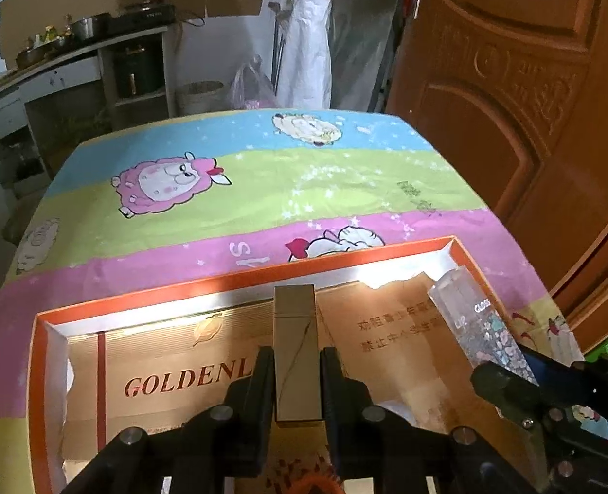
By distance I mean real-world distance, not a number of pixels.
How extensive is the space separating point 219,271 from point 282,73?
1338 millimetres

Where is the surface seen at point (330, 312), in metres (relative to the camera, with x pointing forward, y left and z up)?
(0.189, -0.018, -0.042)

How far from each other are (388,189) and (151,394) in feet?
0.920

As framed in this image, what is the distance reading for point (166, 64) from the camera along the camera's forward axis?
3.795 feet

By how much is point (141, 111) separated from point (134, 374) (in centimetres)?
158.9

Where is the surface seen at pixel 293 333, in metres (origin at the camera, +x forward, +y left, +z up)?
(0.116, 0.004, -0.035)

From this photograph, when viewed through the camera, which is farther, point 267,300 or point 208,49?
point 208,49

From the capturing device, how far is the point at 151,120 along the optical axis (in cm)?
135.1

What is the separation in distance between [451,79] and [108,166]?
0.797m

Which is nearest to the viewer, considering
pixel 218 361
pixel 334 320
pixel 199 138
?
pixel 218 361

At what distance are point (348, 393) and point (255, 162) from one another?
0.270 m

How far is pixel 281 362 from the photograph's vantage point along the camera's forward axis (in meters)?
0.107

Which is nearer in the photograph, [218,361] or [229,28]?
[218,361]

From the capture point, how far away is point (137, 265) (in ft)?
0.666

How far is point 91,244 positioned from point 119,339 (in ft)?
0.352

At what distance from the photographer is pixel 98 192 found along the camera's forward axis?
0.864 ft

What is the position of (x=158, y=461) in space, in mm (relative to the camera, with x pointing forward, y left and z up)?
(58, 40, -57)

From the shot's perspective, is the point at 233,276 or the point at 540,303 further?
the point at 540,303

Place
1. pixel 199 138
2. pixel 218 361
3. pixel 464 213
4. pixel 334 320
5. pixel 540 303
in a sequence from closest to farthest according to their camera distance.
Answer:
pixel 218 361 < pixel 334 320 < pixel 540 303 < pixel 464 213 < pixel 199 138

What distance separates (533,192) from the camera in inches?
18.17

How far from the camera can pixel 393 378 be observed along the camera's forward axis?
0.159m

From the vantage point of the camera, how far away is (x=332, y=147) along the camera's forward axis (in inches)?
13.92

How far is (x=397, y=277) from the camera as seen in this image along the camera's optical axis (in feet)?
0.694
